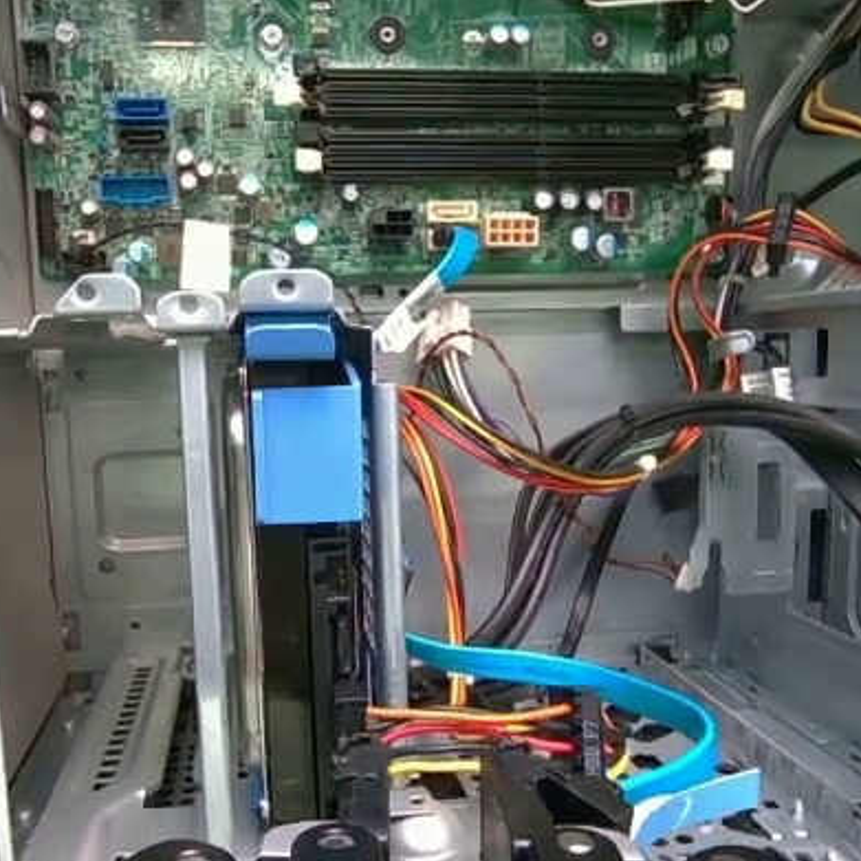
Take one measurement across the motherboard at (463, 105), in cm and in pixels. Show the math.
Real size ≈ 23.7 cm
Edges: (23, 105), (714, 105)
Apparent size = 714 - 23 = 691 px
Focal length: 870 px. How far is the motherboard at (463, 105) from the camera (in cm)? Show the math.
Distance = focal length · real size / apparent size = 870 · 23.7 / 691 = 29.8 cm
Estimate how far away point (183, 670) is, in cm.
30.6
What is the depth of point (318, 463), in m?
0.171
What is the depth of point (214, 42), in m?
0.295
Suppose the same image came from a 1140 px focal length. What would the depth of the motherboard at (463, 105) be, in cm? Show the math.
Distance = focal length · real size / apparent size = 1140 · 23.7 / 691 = 39.1 cm
